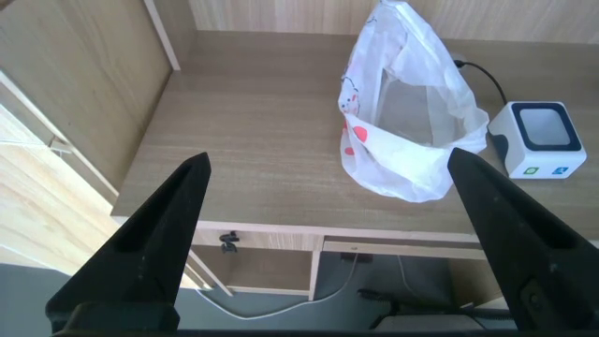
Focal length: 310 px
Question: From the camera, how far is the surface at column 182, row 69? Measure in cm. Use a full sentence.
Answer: The surface at column 182, row 69 appears at a camera distance of 61.2 cm.

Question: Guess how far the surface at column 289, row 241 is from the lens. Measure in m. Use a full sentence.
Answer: Relative to the camera, the surface at column 289, row 241 sits at a depth of 0.521 m.

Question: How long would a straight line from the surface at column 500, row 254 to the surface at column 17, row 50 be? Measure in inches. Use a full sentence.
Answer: The distance separating the surface at column 500, row 254 and the surface at column 17, row 50 is roughly 17.2 in.

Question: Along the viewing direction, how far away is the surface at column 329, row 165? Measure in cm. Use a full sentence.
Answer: The surface at column 329, row 165 lies at roughly 48.7 cm from the camera.

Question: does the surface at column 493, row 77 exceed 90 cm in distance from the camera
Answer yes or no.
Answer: no

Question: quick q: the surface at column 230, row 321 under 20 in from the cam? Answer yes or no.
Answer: no

